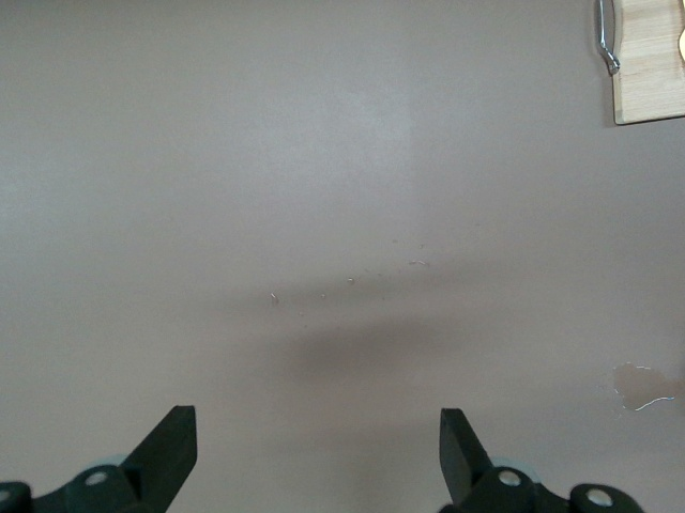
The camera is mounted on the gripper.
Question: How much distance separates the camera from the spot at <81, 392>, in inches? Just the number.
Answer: 22.5

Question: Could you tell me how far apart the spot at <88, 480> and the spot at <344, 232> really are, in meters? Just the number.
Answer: 0.443

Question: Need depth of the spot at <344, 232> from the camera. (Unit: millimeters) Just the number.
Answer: 532

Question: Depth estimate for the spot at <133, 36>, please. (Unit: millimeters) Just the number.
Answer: 499

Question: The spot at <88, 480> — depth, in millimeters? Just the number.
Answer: 104

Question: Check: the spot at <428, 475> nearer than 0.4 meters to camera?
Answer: No.

